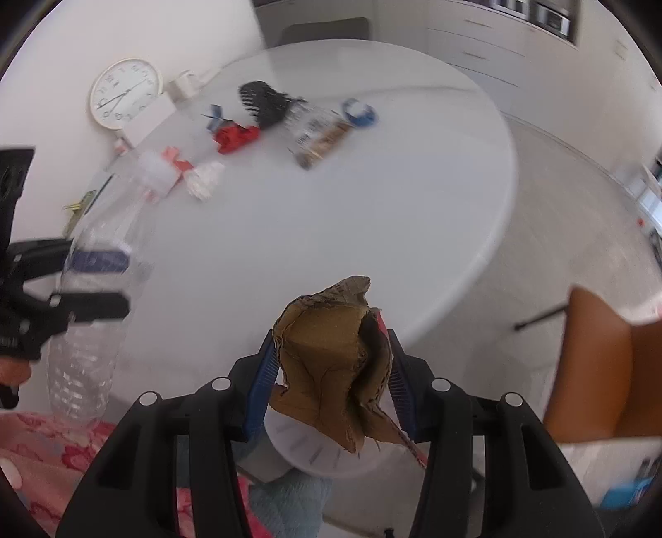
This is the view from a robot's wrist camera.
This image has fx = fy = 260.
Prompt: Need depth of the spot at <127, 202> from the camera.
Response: 41.2 cm.

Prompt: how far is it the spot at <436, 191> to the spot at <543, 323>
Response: 106.4 cm.

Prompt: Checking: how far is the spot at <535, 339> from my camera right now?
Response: 83.4 cm.

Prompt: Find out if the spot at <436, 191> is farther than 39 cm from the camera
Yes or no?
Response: No.

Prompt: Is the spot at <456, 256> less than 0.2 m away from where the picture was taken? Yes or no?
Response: No.

